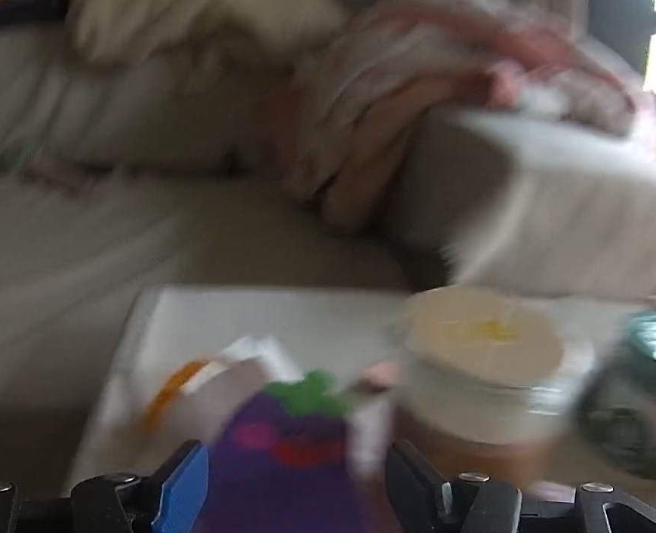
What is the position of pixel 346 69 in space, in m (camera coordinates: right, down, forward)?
(0.026, -0.255, 0.701)

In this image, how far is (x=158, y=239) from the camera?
65.6cm

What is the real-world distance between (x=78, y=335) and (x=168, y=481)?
433 mm

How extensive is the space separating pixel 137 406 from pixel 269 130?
2.339 ft

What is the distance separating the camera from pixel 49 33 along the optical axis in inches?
32.86

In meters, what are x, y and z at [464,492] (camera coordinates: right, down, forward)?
(0.026, 0.041, 0.096)

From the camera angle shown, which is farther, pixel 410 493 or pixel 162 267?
pixel 162 267

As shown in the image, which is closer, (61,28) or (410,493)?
(410,493)

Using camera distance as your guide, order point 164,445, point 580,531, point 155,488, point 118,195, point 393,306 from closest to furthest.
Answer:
point 580,531, point 155,488, point 164,445, point 393,306, point 118,195

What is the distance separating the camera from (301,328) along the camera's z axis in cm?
39.3

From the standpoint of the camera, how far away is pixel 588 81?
0.589 metres

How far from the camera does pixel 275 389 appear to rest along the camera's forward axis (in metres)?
0.246

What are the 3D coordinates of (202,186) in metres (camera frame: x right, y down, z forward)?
(-0.195, -0.128, 0.866)

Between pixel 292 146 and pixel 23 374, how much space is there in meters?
0.530

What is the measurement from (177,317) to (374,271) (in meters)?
0.304

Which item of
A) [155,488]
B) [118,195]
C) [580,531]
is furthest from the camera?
[118,195]

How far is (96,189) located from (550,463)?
2.455 ft

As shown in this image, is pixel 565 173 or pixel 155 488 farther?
pixel 565 173

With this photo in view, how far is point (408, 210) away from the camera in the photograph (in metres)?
0.658

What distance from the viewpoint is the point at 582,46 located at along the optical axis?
60.3 centimetres

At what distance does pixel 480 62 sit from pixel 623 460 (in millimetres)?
486

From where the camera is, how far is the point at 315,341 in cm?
37.8

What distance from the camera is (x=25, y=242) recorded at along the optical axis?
62.4cm
